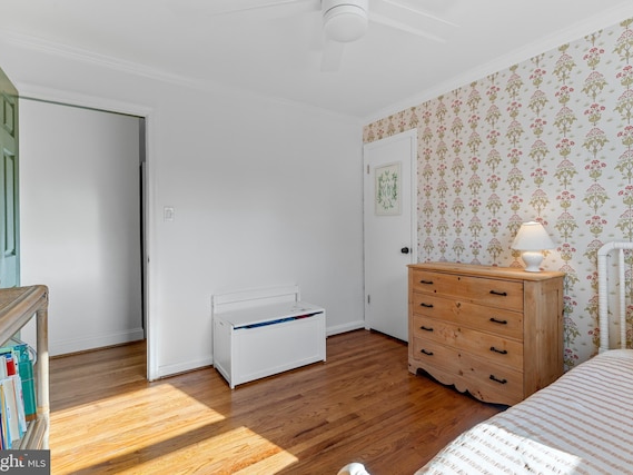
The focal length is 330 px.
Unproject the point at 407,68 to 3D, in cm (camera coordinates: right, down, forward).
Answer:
(73, -135, 259)

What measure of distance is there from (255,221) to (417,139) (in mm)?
1757

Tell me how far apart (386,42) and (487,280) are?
173 centimetres

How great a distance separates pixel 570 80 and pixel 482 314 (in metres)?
1.64

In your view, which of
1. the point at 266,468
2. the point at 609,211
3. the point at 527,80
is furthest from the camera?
the point at 527,80

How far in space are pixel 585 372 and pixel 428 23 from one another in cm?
199

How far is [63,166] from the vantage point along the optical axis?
10.4 feet

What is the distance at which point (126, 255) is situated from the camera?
3.53 meters

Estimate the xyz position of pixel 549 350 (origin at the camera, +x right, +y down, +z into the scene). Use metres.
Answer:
(1.45, 0.71, 1.99)

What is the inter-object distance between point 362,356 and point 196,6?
2.87 metres

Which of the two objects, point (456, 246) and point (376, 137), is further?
point (376, 137)

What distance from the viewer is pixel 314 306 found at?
3.07 meters

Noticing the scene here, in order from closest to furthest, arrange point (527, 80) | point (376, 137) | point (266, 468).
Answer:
point (266, 468)
point (527, 80)
point (376, 137)

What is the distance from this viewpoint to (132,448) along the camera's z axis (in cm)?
181

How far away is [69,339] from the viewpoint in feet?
10.6

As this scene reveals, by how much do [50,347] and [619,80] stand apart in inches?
190

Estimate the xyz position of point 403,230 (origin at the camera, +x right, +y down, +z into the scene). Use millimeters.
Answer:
(889, -68, 3318)

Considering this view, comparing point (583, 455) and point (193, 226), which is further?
point (193, 226)

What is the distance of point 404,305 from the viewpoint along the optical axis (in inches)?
130

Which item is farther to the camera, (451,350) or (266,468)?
(451,350)

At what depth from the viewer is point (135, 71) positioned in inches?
102

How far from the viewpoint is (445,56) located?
240 cm

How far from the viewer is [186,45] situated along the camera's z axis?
2.29 m
